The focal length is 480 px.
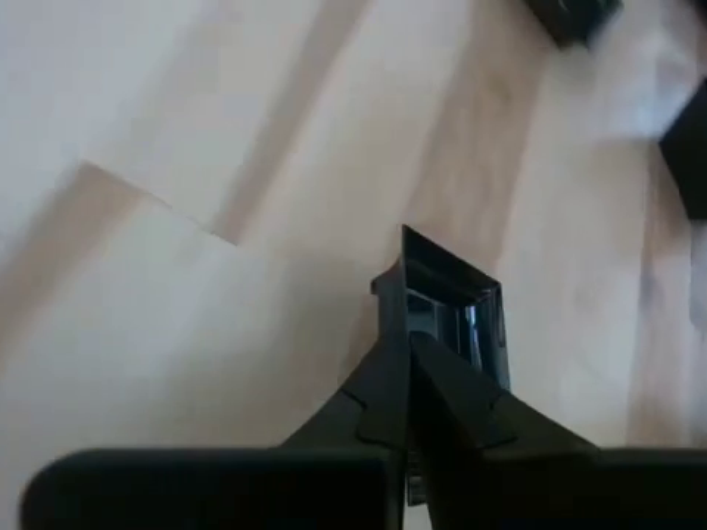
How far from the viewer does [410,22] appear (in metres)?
0.207

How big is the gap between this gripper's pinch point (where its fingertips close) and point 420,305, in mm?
27

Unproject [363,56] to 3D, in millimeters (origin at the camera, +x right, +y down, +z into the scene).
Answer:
(4, -83, 190)

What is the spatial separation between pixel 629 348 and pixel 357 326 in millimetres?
139

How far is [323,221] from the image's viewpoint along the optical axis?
16.2cm

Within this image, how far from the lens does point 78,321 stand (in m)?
0.123

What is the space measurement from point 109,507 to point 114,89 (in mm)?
139

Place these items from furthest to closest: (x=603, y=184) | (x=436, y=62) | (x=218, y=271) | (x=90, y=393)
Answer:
(x=603, y=184) > (x=436, y=62) > (x=218, y=271) > (x=90, y=393)

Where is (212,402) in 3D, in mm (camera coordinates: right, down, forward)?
(-39, 38, 132)

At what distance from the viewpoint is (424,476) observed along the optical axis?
0.086 metres

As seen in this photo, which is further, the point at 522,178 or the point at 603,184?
the point at 603,184

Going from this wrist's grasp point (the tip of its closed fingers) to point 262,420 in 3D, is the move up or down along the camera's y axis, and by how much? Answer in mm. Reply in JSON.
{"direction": "down", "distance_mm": 25}

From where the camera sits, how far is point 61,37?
141 mm

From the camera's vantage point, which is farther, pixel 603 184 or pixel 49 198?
pixel 603 184

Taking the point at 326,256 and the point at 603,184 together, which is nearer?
the point at 326,256

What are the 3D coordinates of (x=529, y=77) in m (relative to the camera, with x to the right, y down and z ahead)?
(0.088, -0.094, 0.236)

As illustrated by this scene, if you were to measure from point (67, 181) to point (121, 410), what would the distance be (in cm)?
6.3

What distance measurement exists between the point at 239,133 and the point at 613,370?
7.20 inches

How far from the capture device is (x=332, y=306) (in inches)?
6.10

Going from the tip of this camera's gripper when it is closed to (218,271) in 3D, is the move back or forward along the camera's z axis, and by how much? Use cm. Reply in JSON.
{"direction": "forward", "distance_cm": 3.3}

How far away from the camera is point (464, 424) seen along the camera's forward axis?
0.064 meters

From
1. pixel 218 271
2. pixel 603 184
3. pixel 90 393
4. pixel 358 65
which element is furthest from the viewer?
pixel 603 184

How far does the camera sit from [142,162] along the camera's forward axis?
0.463ft

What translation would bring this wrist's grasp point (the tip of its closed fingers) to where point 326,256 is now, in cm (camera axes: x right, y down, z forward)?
(-2.1, -2.2, 5.0)

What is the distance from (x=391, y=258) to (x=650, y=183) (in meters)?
0.181

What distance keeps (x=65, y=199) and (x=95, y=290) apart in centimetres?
2.6

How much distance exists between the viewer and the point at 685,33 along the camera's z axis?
33.3cm
